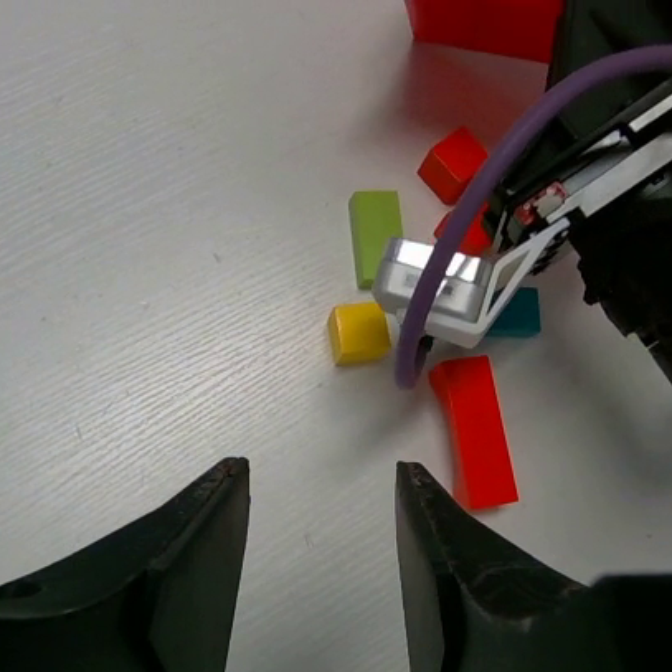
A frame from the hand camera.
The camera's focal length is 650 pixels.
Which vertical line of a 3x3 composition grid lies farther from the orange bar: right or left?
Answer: Left.
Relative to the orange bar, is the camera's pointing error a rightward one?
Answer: No.
